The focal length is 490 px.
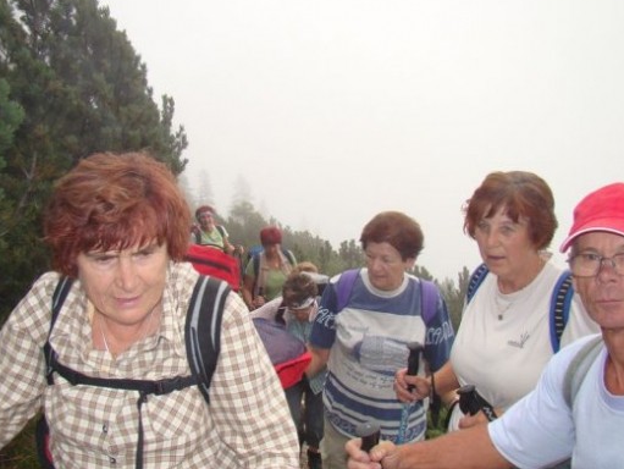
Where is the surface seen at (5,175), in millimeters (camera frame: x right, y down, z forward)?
(-2152, -415, 3326)

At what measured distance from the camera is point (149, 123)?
6435mm

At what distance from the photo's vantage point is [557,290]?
219cm

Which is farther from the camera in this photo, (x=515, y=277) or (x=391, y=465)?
(x=515, y=277)

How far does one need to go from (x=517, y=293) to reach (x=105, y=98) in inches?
203

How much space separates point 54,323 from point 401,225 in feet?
6.86

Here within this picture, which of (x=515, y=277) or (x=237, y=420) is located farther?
(x=515, y=277)

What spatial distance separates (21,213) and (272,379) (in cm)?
285

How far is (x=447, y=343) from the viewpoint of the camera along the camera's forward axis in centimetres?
307

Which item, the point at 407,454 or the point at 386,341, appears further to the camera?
the point at 386,341

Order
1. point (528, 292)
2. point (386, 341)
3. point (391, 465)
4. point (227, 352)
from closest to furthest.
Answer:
point (227, 352)
point (391, 465)
point (528, 292)
point (386, 341)

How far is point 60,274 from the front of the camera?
152 centimetres

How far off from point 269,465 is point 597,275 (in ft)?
3.67

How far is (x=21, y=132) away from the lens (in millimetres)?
4164

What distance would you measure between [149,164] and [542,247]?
72.5 inches

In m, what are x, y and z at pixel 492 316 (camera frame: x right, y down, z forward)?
(0.87, 0.40, 2.43)

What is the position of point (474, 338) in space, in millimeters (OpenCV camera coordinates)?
(780, 504, 2424)

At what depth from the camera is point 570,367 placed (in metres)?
1.64

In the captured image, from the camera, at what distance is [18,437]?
12.9 ft

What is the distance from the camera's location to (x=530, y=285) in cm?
233

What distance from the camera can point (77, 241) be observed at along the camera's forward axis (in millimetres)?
1388

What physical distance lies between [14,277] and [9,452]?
1399 mm

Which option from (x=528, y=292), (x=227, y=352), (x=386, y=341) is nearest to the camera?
(x=227, y=352)
